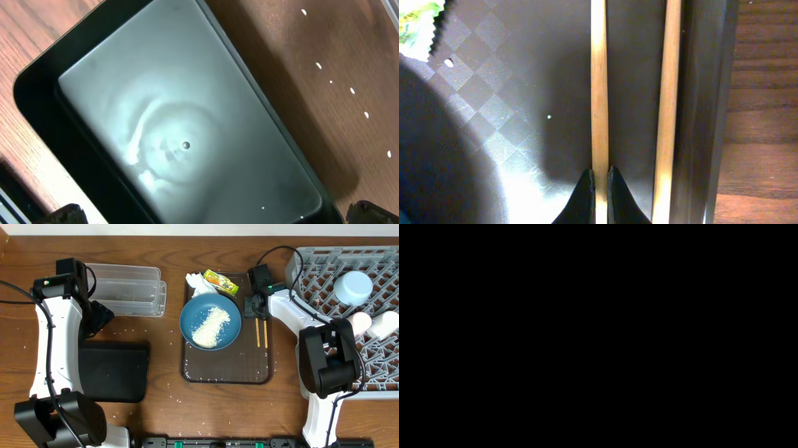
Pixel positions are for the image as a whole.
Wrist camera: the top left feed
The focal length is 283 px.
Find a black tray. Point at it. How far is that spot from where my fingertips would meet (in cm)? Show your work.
Where the fingertips would meet: at (211, 217), depth ≈ 9.5 cm
Black tray: at (38, 91), depth ≈ 26.5 cm
Forward = object depth - fingertip depth = 26.5 - 9.5 = 17.0 cm
Right of the fingertips ≈ -16.6 cm
Down from the fingertips ≈ -5.9 cm
Total distance = √(forward² + right² + down²) = √(17.0² + (-16.6)² + (-5.9)²) = 24.5 cm
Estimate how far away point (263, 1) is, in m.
0.235
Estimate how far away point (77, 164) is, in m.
0.266
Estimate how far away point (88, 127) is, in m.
0.285
